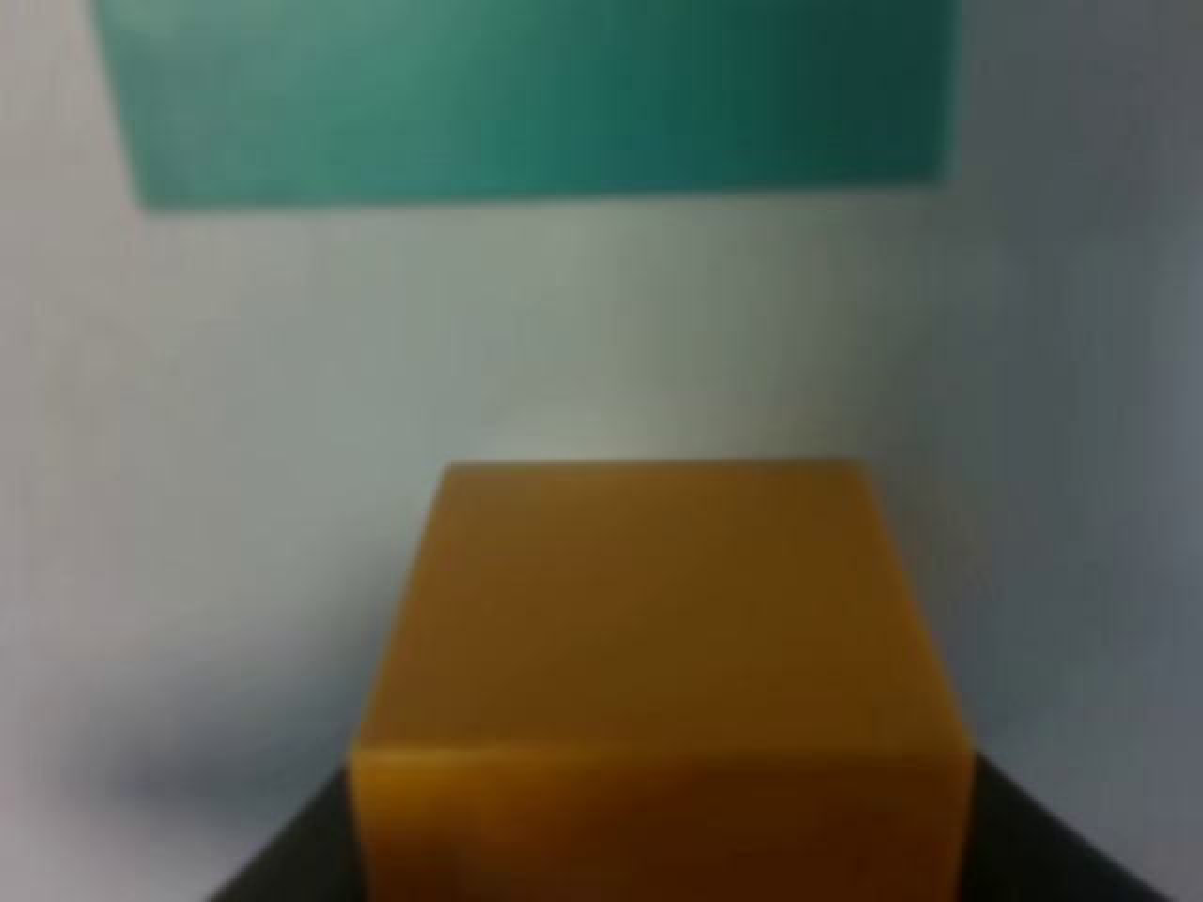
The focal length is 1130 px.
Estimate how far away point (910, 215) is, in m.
0.102
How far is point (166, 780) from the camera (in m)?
0.098
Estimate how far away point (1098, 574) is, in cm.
12.0
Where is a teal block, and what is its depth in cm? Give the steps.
Pixel: (252, 102)
Opposite edges: (119, 104), (950, 104)
Size in pixels = 950 − 119 = 831 px
Physical size ≈ 7.1 cm
Distance from the camera = focal length × physical size ÷ size in pixels = 1130 × 7.1 ÷ 831 = 9.7 cm
